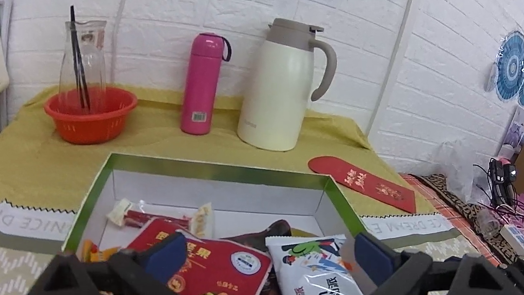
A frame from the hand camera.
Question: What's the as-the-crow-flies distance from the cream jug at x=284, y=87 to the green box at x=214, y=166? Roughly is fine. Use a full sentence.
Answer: Measured point to point, the cream jug at x=284, y=87 and the green box at x=214, y=166 are 26cm apart.

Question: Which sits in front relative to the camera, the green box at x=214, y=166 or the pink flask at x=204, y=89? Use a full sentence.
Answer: Looking at the green box at x=214, y=166 and the pink flask at x=204, y=89, the camera sits closer to the green box.

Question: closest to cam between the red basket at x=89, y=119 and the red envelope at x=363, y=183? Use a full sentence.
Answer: Between the red basket at x=89, y=119 and the red envelope at x=363, y=183, the one closer to the camera is the red basket.

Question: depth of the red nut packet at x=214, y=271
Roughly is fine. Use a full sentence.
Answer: The red nut packet at x=214, y=271 appears at a camera distance of 23cm.

